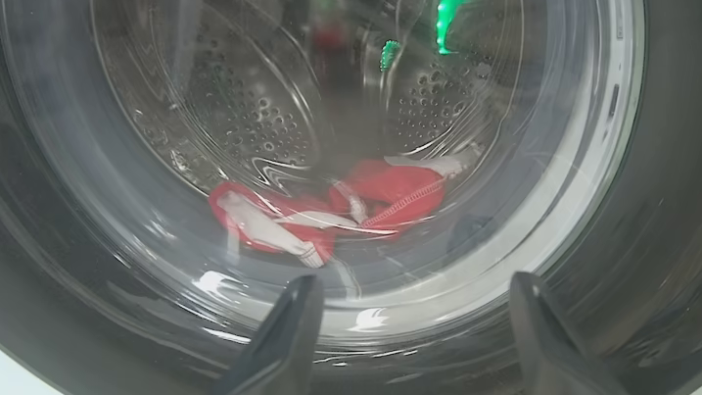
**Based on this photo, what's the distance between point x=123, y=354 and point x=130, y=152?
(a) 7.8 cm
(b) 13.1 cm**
(b)

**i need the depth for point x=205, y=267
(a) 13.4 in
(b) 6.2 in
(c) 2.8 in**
(a)

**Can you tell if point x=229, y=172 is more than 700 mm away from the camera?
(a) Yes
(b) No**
(b)

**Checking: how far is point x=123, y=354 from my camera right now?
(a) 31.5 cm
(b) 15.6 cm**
(a)

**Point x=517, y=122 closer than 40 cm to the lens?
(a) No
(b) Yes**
(b)

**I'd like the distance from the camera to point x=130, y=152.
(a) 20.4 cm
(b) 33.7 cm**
(b)

